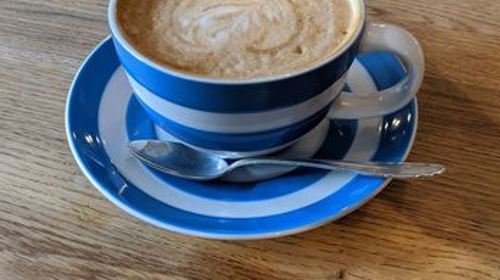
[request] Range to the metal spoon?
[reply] 408 millimeters.
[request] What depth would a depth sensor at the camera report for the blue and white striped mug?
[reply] 376 millimeters.
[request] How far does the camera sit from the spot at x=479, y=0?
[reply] 520 millimeters.
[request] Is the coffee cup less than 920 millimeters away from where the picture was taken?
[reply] Yes.
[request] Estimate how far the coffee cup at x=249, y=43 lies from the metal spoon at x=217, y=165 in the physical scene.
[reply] 56 millimeters.
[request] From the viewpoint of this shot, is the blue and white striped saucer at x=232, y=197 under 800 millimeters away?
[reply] Yes.
